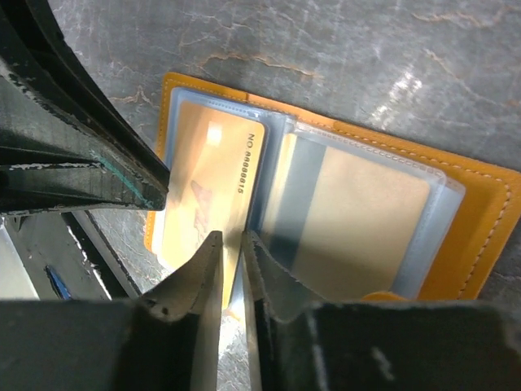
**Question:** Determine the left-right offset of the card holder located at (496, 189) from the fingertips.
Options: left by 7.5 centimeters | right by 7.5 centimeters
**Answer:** right by 7.5 centimeters

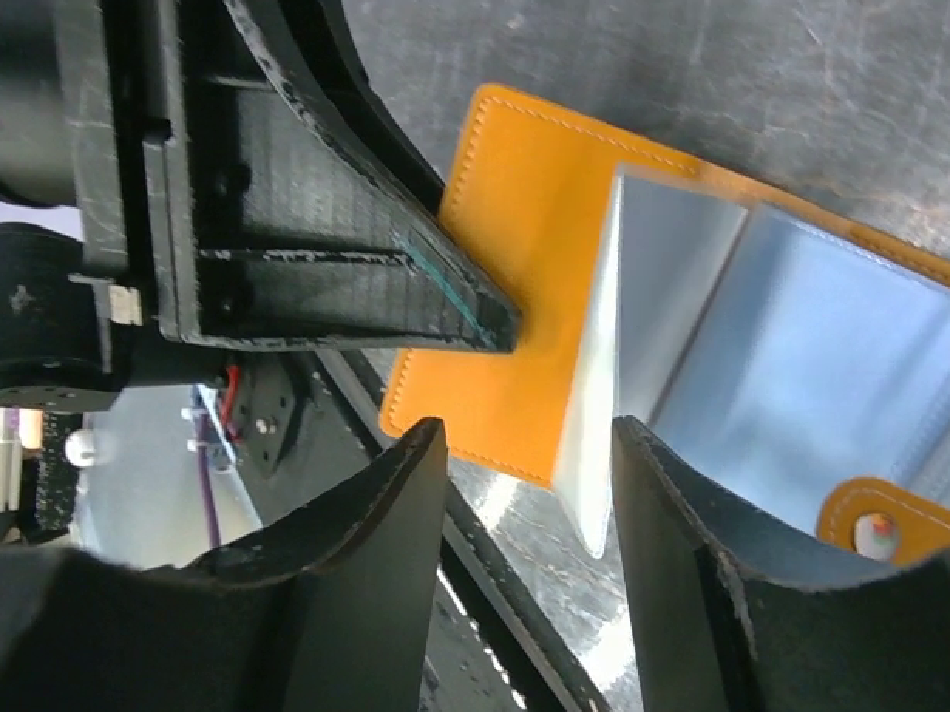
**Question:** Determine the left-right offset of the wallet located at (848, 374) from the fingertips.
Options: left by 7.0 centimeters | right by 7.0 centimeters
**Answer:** right by 7.0 centimeters

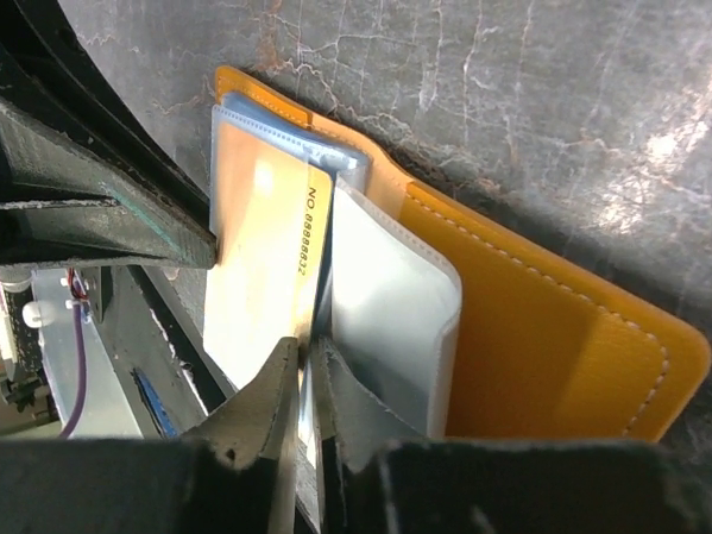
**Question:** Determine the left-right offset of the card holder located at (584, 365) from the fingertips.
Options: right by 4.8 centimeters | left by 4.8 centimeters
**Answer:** right by 4.8 centimeters

